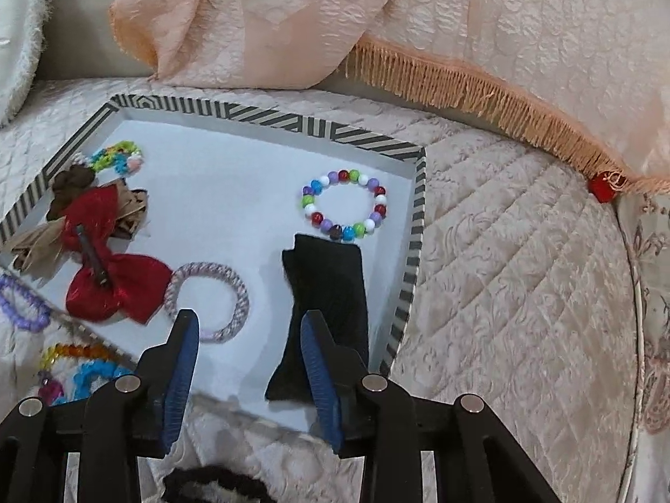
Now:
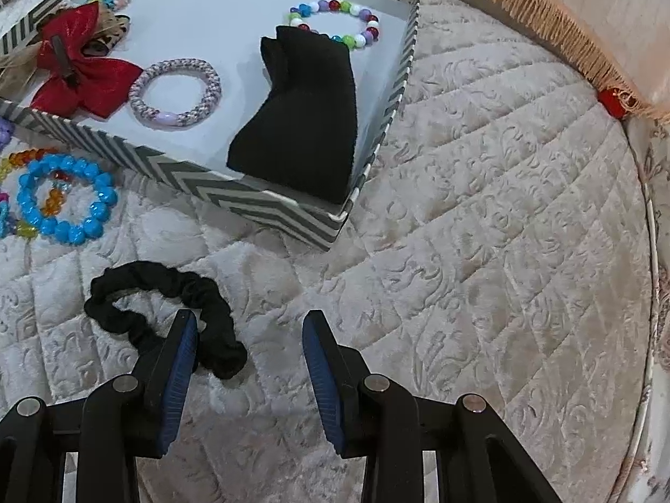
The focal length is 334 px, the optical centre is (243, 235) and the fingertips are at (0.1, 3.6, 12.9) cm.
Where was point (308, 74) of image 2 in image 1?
[325, 292]
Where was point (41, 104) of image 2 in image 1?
[78, 302]
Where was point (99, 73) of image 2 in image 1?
[131, 276]
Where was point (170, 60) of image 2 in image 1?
[197, 262]
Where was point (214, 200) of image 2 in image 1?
[255, 417]
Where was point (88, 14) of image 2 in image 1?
[108, 202]
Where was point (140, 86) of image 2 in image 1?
[173, 293]
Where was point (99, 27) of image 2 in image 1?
[120, 212]
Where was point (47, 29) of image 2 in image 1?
[69, 211]
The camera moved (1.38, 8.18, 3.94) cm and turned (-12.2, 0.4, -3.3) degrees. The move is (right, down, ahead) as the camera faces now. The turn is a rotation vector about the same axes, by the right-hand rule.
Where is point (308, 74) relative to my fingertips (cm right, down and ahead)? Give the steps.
Same point in image 1: (325, 292)
Lens distortion: too large to triangulate
Estimated depth ≈ 14.6 cm
Right of the camera ≈ 3.1 cm
Down from the camera ≈ -7.8 cm
From the fingertips = (right, down, depth) − fingertips = (3.1, -7.8, 14.6) − (0.1, 3.6, 12.9) = (3.0, -11.4, 1.7) cm
Between the fingers? no
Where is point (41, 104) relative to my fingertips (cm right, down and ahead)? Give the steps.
Same point in image 1: (78, 302)
Lens distortion: too large to triangulate
Estimated depth ≈ 18.1 cm
Right of the camera ≈ -13.6 cm
Down from the camera ≈ -8.8 cm
From the fingertips = (right, down, depth) − fingertips = (-13.6, -8.8, 18.1) − (0.1, 3.6, 12.9) = (-13.7, -12.4, 5.2) cm
Between the fingers? no
